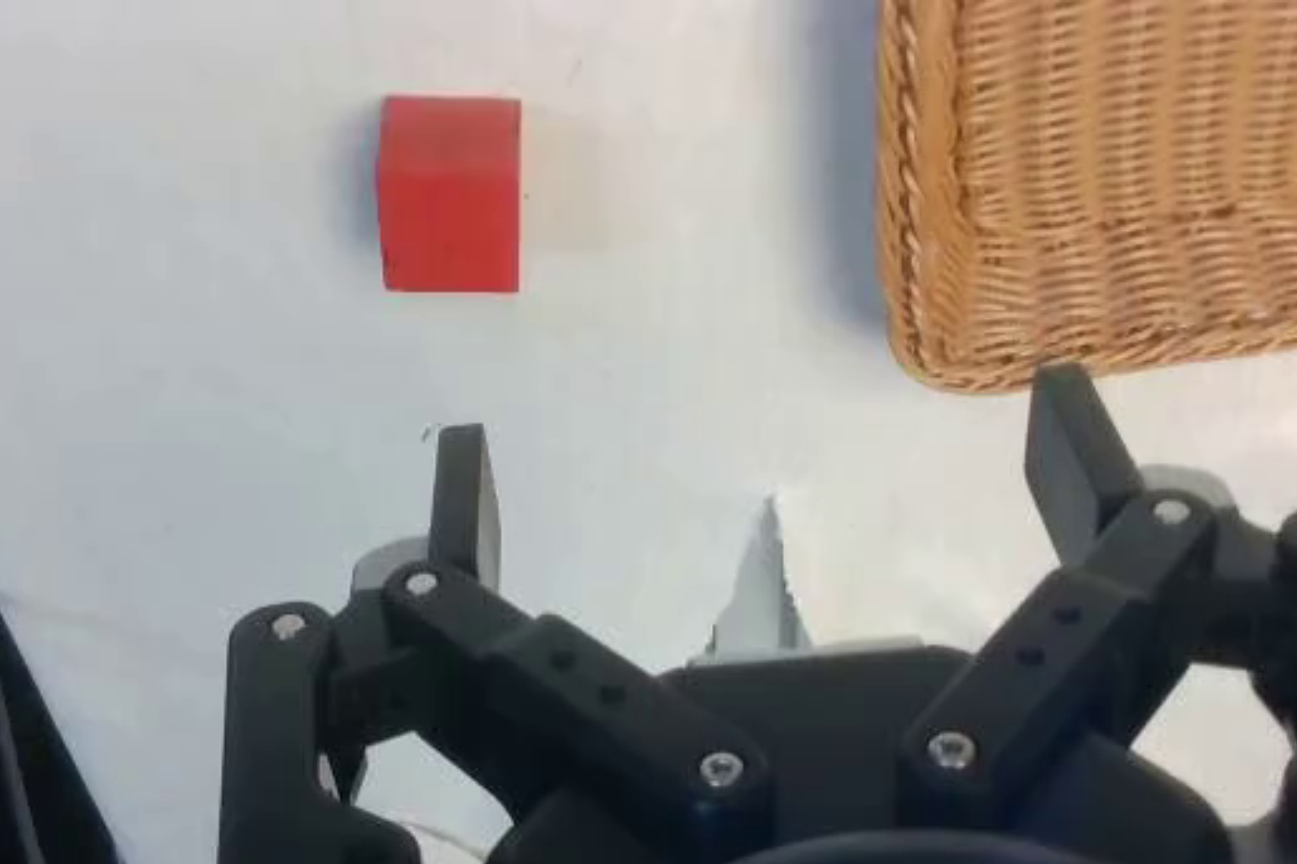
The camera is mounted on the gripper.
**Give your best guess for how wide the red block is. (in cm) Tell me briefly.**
4.8 centimeters wide.

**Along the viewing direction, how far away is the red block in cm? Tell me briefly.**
Roughly 52.8 centimeters.

